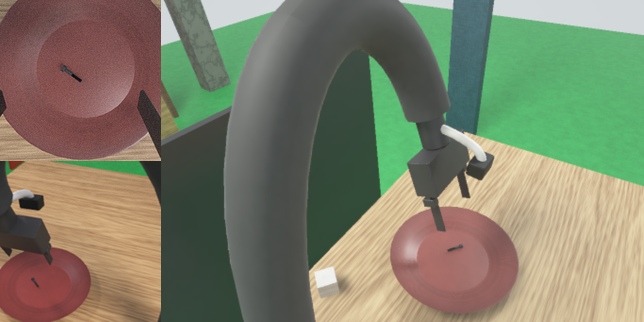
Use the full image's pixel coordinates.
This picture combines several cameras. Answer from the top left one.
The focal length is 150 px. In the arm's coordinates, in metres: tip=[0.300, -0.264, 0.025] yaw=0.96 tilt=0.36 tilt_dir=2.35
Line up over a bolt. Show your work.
Bolt: pixel (70, 73)
Where the gripper would land: (73, 79)
Error right in the image ≈ -0.004 m
Error up in the image ≈ 0.009 m
Image right, in the arm's axes = (cos(yaw), sin(yaw)) = (cos(0.96), sin(0.96)) = (0.574, 0.819)
Image up, in the arm's axes = (-sin(yaw), cos(yaw)) = (-0.819, 0.574)
Move = error right · image right + error up · image up = -0.004 · (0.574, 0.819) + 0.009 · (-0.819, 0.574) = (-0.010, 0.002) m
New position = tip + move = (0.300, -0.264) + (-0.010, 0.002) = (0.290, -0.262) m
Distance to move = √((-0.010)² + 0.002²) = 0.010 m
Lined up before moving (within 0.02 m)? 0.010 < 0.02, so yes
